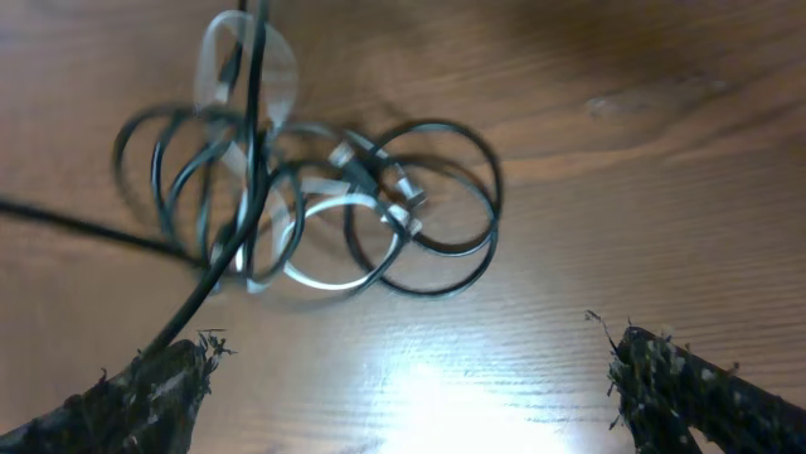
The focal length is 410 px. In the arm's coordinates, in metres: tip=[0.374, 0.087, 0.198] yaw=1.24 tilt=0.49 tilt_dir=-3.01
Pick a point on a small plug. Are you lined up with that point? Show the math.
Small plug: at (407, 191)
Spot straight below the gripper: (468, 276)
Offset right in the picture ≈ -0.045 m
Offset up in the picture ≈ 0.063 m
Picture right, in the arm's axes = (cos(yaw), sin(yaw)) = (cos(1.24), sin(1.24)) = (0.325, 0.946)
Picture up, in the arm's axes = (-sin(yaw), cos(yaw)) = (-0.946, 0.325)
Move = offset right * picture right + offset up * picture up = -0.045 * (0.325, 0.946) + 0.063 * (-0.946, 0.325) = (-0.074, -0.022) m
Goal = tip + move = (0.374, 0.087) + (-0.074, -0.022) = (0.300, 0.065) m
Distance to move = sqrt((-0.074)^2 + (-0.022)^2) = 0.077 m
Lined up (within 0.02 m)? 0.077 >= 0.02, so no
